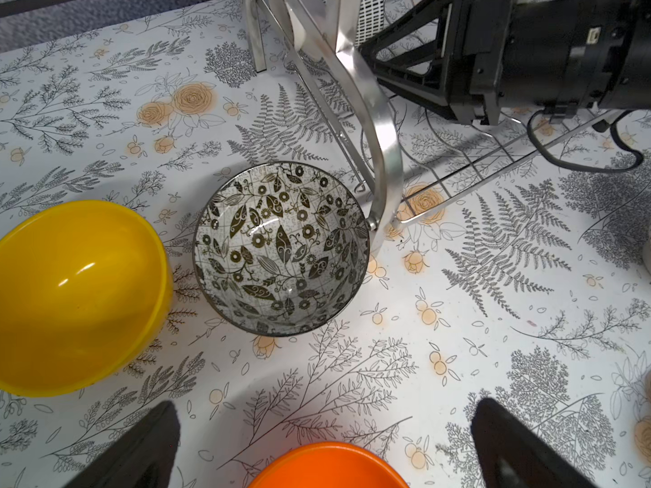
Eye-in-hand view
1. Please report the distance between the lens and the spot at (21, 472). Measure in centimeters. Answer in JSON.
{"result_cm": 19.6}
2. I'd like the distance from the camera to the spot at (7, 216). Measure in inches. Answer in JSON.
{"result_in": 10.0}
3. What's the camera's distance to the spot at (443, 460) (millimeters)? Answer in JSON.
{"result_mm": 218}
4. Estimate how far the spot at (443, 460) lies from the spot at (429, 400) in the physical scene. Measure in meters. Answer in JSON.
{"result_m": 0.037}
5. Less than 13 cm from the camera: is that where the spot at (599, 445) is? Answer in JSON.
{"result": false}
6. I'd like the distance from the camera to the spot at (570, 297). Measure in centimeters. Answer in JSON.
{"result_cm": 27.0}
